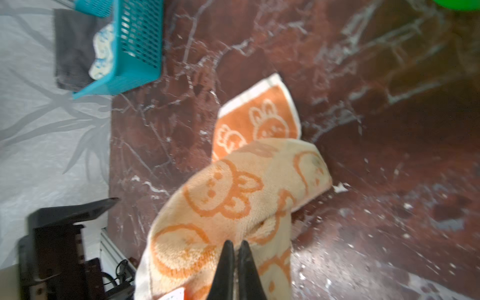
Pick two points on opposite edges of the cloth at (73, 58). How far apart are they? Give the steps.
Real size: about 21.0 cm
Endpoints: (68, 90), (82, 13)
Apparent size = sqrt((82 - 68)^2 + (90 - 13)^2) = 78 px
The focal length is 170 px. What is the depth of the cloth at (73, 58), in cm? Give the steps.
Depth = focal length * real size / apparent size = 170 * 21.0 / 78 = 45.8 cm
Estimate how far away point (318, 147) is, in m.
0.193
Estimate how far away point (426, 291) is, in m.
0.142
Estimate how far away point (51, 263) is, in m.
0.188
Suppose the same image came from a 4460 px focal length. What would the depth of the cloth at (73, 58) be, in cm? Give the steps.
Depth = focal length * real size / apparent size = 4460 * 21.0 / 78 = 1200.8 cm
